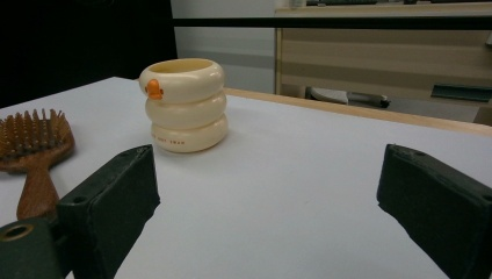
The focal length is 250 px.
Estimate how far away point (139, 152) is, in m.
0.085
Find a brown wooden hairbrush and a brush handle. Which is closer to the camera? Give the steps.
Brown wooden hairbrush: at (36, 138), depth ≈ 31.1 cm
Brush handle: at (38, 200), depth ≈ 21.5 cm
Comparison: 21.5 < 31.1
Answer: brush handle
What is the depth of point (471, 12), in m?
1.005
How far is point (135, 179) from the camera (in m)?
0.078
